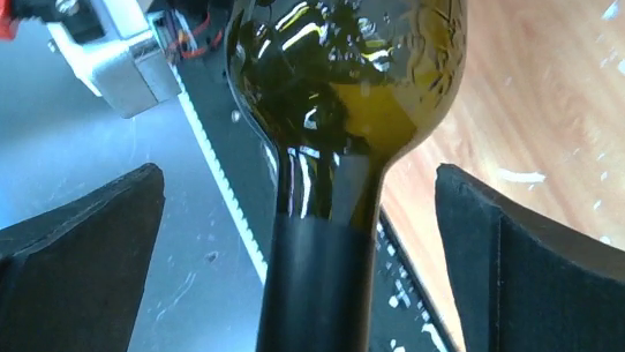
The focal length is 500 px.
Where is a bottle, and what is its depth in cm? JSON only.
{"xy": [345, 49], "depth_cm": 12.6}
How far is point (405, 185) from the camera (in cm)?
41.4
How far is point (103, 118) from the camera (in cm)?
55.3
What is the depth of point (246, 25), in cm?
13.6
